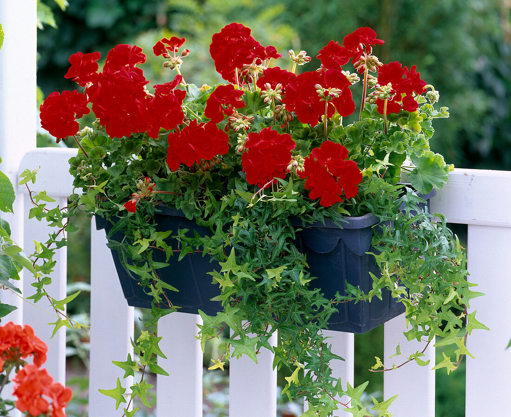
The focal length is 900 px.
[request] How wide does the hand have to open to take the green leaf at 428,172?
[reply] 7 centimetres
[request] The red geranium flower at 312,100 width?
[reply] 11 centimetres
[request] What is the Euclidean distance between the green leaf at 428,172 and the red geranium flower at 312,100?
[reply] 23 centimetres
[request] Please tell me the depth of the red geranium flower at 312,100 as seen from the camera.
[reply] 138 centimetres
